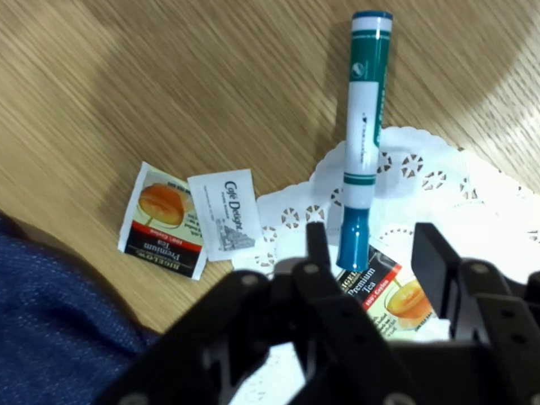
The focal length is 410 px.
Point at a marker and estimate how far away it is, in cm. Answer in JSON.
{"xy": [363, 129], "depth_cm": 21.0}
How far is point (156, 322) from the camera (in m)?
0.288
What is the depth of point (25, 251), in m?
0.255
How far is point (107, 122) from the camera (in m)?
0.247
